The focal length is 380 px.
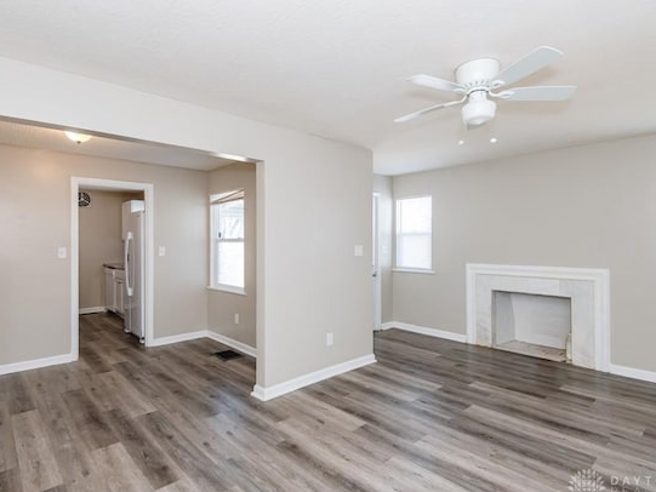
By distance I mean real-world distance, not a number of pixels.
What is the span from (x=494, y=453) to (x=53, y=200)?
4.84m

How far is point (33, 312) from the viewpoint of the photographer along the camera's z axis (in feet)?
13.4

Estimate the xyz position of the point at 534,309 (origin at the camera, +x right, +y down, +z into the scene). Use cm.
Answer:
(268, 83, 512)

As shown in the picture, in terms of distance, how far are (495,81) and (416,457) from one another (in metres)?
2.30

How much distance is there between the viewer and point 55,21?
175cm

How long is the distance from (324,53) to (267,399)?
2.74 metres

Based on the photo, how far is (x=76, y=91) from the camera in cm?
233

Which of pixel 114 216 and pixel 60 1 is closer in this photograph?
pixel 60 1

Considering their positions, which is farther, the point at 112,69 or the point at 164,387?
the point at 164,387

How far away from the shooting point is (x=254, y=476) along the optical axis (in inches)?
89.4

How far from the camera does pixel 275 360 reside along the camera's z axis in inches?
137

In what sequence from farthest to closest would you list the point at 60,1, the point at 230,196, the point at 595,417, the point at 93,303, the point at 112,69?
the point at 93,303 > the point at 230,196 > the point at 595,417 > the point at 112,69 > the point at 60,1

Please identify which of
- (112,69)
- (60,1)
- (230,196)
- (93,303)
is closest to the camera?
(60,1)

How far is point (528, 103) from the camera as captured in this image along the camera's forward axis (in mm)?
2961

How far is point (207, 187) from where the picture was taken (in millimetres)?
5523

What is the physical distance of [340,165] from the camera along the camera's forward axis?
4039mm

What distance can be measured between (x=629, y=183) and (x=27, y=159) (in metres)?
6.28

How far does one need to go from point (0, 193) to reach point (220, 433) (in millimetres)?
3431

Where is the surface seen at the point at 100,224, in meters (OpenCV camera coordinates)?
(-4.41, -0.41, 7.28)

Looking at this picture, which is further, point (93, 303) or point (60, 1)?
point (93, 303)

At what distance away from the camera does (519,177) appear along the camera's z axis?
4.76 m

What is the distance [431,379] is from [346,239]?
1.65 meters

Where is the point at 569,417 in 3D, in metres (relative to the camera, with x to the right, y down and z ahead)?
(1.88, 1.34, 3.08)
